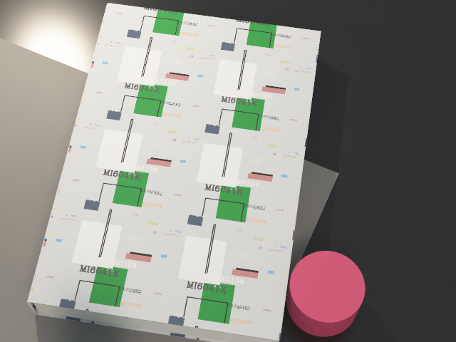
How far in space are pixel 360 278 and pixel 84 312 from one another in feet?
0.611

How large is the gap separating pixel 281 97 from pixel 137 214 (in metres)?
0.139

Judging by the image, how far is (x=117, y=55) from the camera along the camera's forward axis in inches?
26.42

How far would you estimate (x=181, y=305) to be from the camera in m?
0.584

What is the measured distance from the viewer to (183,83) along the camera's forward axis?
661 millimetres

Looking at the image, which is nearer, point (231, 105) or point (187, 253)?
point (187, 253)

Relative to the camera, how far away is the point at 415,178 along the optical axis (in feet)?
2.166

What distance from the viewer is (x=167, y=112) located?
64.9 centimetres

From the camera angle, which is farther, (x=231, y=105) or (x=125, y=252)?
(x=231, y=105)

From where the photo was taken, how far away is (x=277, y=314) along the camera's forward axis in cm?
58.2

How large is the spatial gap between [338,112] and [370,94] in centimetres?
3.1

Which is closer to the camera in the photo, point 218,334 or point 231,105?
point 218,334

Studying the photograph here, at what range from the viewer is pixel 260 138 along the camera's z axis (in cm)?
64.0

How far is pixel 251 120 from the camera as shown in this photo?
647mm

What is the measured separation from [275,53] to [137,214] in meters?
0.167

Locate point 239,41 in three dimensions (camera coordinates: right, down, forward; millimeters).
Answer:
(9, -99, 678)

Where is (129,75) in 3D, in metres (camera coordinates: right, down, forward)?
(-0.074, -0.071, 0.663)

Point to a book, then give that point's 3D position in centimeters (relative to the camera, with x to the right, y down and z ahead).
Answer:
[182,178], at (-3.2, 0.5, 62.5)
